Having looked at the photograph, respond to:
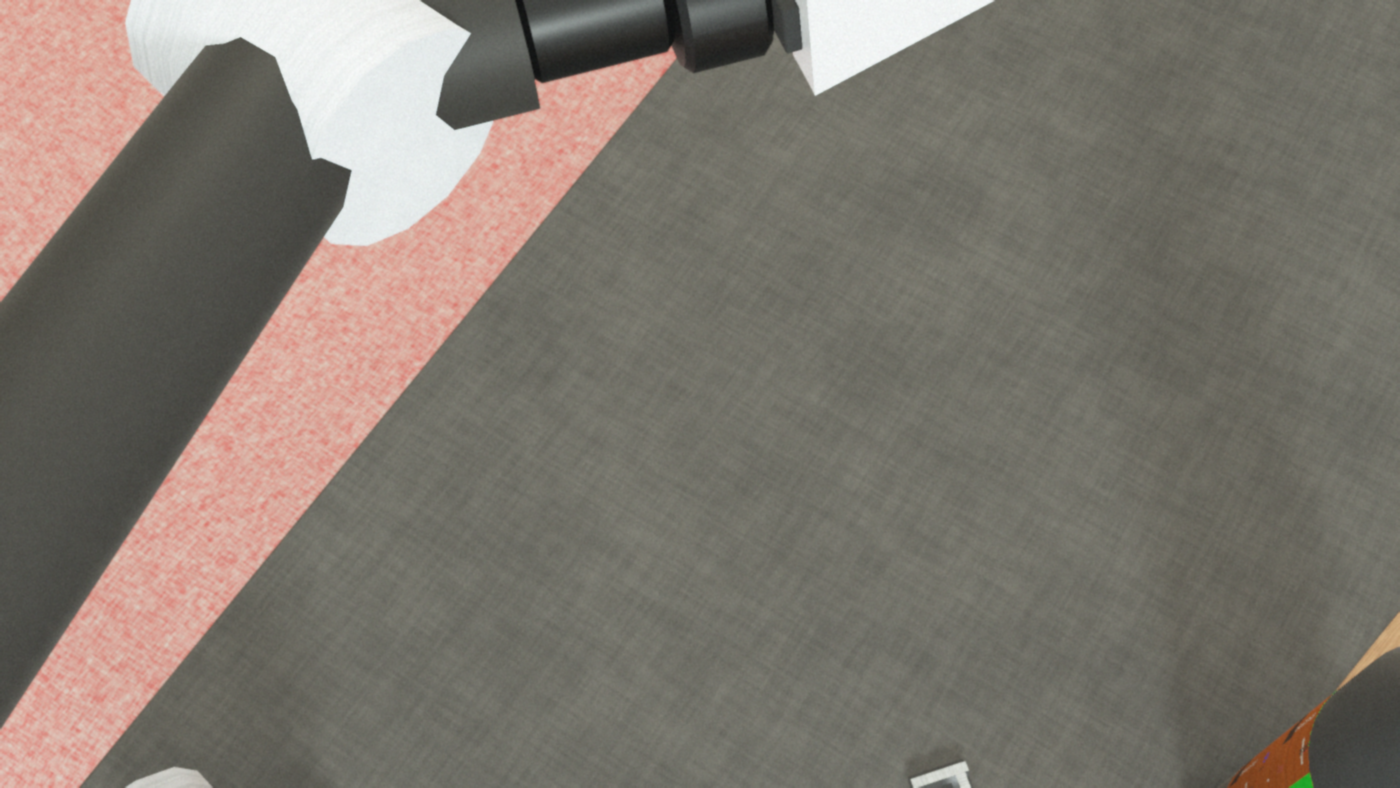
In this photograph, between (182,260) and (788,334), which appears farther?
(788,334)

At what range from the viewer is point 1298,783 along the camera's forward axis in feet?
1.881

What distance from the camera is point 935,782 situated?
704 millimetres

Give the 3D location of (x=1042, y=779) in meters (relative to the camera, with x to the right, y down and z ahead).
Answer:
(0.157, 0.177, 0.712)

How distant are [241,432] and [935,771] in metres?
1.091

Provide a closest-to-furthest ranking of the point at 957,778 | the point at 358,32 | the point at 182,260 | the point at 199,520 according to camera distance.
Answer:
the point at 182,260 < the point at 358,32 < the point at 957,778 < the point at 199,520

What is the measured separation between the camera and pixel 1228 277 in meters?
0.838

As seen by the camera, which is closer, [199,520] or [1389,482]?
[1389,482]

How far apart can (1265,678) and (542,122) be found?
49.05 inches

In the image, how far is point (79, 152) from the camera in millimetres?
1785

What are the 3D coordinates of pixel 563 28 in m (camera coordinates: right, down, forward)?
(-0.046, -0.122, 0.519)

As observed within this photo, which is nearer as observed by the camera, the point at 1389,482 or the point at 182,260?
the point at 182,260

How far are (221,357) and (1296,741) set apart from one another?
0.412 m

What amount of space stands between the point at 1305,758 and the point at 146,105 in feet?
5.223

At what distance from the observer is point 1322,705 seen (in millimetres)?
575

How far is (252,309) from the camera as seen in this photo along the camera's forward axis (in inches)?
18.35

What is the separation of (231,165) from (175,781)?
253 mm

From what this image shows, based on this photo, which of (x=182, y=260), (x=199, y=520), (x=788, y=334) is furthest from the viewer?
(x=199, y=520)

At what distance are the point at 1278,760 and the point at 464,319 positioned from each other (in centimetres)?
45.3

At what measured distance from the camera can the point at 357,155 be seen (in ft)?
1.645

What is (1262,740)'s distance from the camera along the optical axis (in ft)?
2.364

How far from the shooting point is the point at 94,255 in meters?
0.438

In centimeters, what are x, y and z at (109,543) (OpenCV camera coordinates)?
(-16.2, 4.1, 42.5)
